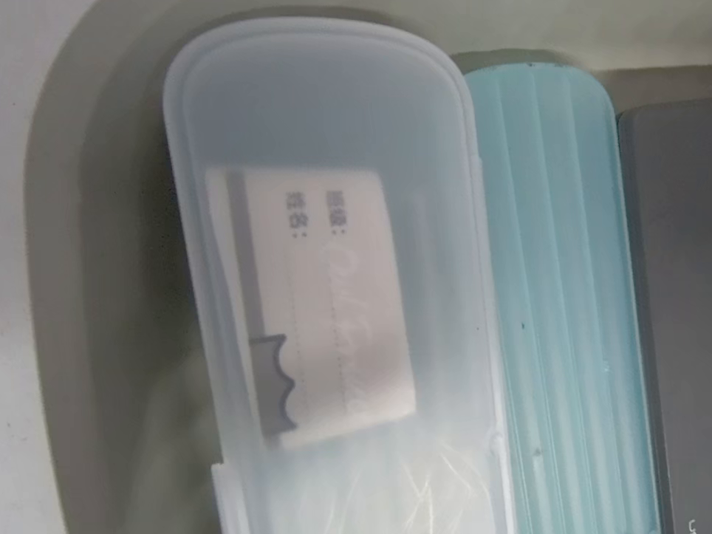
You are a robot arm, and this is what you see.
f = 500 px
Find the distance between pixel x=597, y=21 and the camera. 0.158m
Find the distance between pixel x=379, y=63 and the camera. 0.138m
Find the distance between pixel x=459, y=103 and the camera. 0.143m
Find the distance between pixel x=320, y=506 and the camera. 0.147m
Find the distance between pixel x=467, y=52 and the camera. 0.164m
